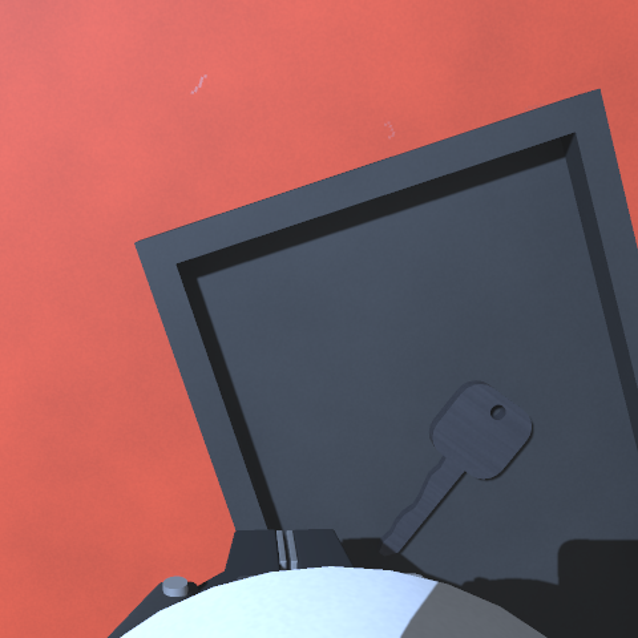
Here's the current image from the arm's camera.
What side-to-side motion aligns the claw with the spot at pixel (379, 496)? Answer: Just about 27 millimetres to the right.
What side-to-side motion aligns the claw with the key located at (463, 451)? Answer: Just about 47 millimetres to the right.
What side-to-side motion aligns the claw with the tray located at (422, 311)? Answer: Just about 36 millimetres to the right.
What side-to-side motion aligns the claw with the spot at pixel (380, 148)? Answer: Just about 25 millimetres to the right.
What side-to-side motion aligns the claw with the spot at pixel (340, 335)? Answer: Just about 16 millimetres to the right.
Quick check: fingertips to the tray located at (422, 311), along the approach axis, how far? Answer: Roughly 29 millimetres ahead of the tips.
